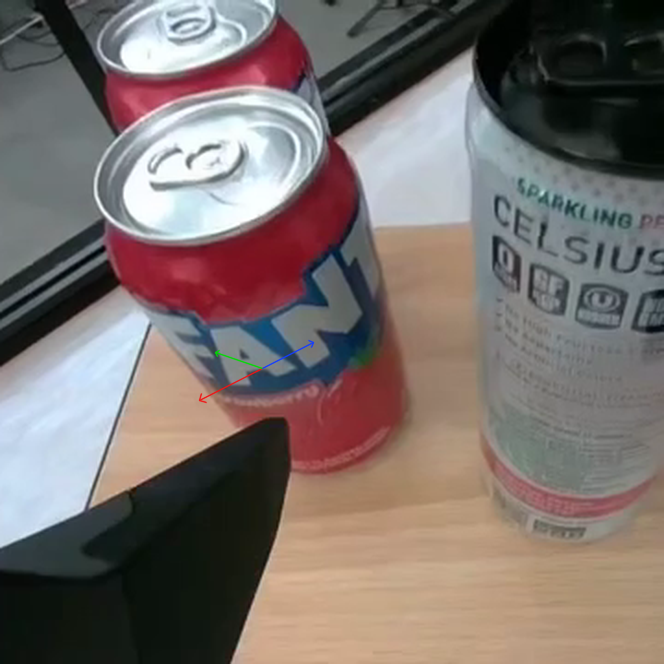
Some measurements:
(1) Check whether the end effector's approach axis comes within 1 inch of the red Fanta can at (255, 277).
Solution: no
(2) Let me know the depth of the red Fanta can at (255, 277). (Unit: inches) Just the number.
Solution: 5.2
